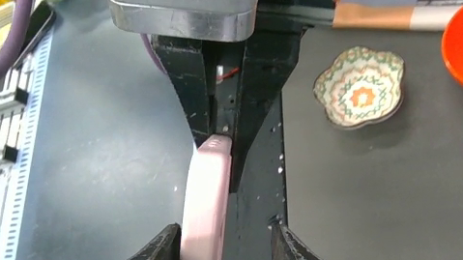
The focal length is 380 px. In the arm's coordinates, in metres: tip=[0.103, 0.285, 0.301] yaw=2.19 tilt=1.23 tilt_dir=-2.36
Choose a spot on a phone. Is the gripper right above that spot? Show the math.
Phone: at (202, 237)
Where the gripper would land: (227, 232)
Offset right in the image ≈ 0.005 m (as if seen from straight overhead; perspective puts the point's pixel left of the landing spot)
Offset up in the image ≈ -0.007 m
Image right, in the arm's axes = (cos(yaw), sin(yaw)) = (cos(2.19), sin(2.19)) = (-0.580, 0.814)
Image up, in the arm's axes = (-sin(yaw), cos(yaw)) = (-0.814, -0.580)
Move = offset right · image right + offset up · image up = 0.005 · (-0.580, 0.814) + (-0.007) · (-0.814, -0.580) = (0.003, 0.008) m
Target = tip + move = (0.103, 0.285) + (0.003, 0.008) = (0.106, 0.293) m
Distance to move = √(0.003² + 0.008²) = 0.009 m
Lined up (within 0.02 m)? 0.009 < 0.02, so yes
